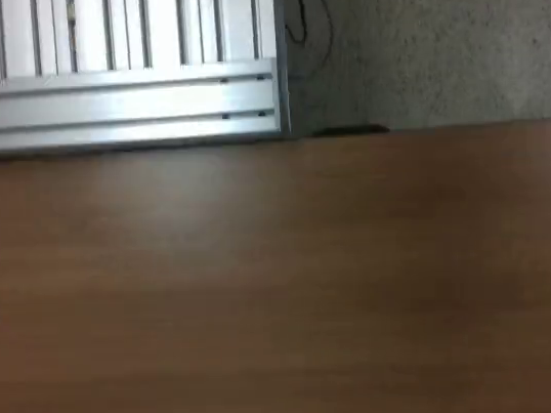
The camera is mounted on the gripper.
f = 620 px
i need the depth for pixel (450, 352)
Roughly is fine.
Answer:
Depth: 56cm.
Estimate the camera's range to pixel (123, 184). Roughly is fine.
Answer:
Maybe 57cm.
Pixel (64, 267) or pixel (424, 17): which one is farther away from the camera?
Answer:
Pixel (424, 17) is further away.
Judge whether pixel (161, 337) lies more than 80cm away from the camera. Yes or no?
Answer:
No.
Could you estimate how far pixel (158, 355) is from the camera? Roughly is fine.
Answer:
Pixel (158, 355) sits about 57cm away.
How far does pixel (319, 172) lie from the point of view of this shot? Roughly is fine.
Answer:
Pixel (319, 172) sits about 56cm away.
